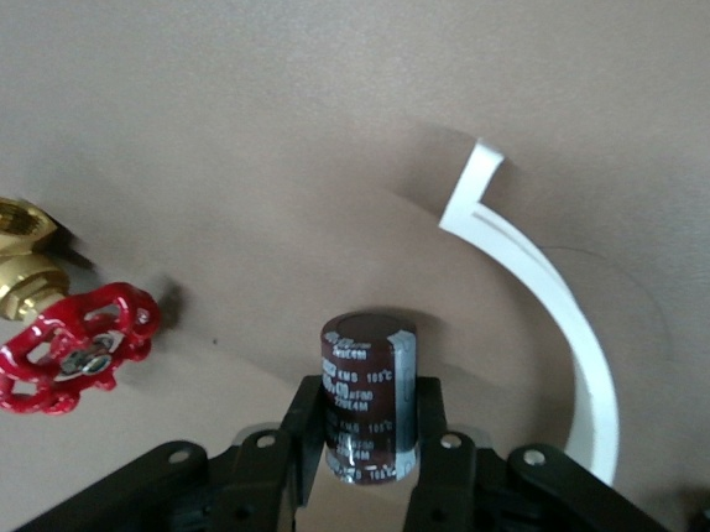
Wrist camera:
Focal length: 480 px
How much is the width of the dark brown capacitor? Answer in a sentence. The estimated width of the dark brown capacitor is 2.8 cm.
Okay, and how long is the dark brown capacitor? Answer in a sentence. In real life, the dark brown capacitor is about 5.1 cm long.
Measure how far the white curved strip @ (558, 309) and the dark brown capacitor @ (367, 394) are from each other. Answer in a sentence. The vector from the white curved strip to the dark brown capacitor has a length of 6.1 cm.
